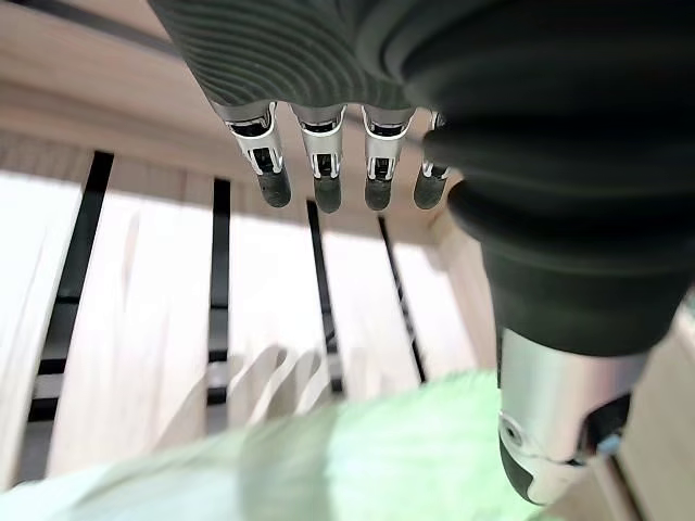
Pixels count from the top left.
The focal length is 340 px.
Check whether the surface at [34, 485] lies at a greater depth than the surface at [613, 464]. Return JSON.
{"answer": false}
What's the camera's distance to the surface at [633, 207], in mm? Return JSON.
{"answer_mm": 43}
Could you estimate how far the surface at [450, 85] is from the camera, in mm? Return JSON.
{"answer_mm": 51}
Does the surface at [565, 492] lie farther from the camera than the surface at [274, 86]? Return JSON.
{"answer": true}
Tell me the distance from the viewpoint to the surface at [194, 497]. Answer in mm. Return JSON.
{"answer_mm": 146}
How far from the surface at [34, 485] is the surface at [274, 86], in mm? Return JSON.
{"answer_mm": 171}
